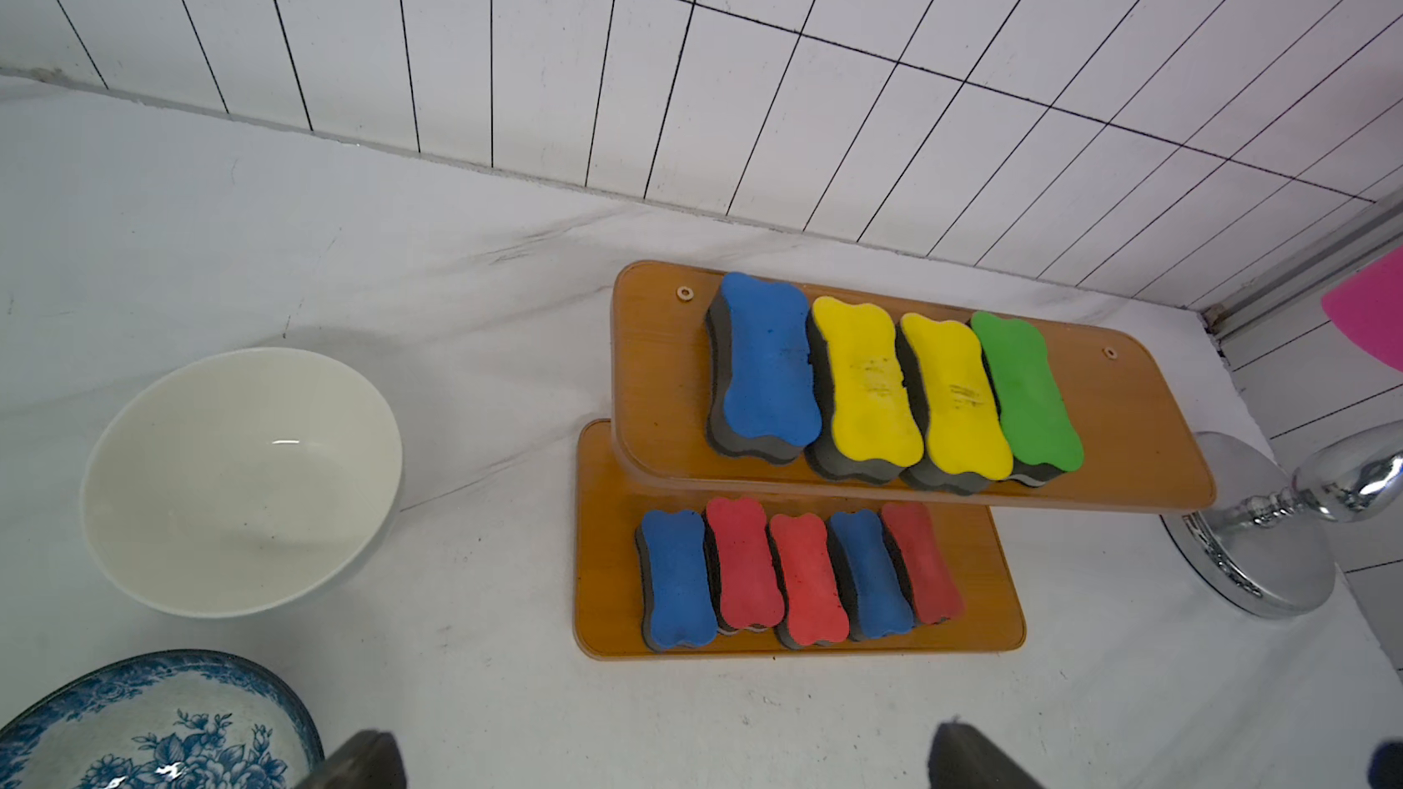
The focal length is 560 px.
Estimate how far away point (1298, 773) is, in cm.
37.9
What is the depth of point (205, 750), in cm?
23.6
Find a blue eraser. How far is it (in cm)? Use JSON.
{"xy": [679, 610], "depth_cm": 29.1}
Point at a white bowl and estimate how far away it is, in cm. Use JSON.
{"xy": [239, 489], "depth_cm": 28.9}
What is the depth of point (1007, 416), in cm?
22.7
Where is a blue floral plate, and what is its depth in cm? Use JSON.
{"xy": [117, 785], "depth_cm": 22.2}
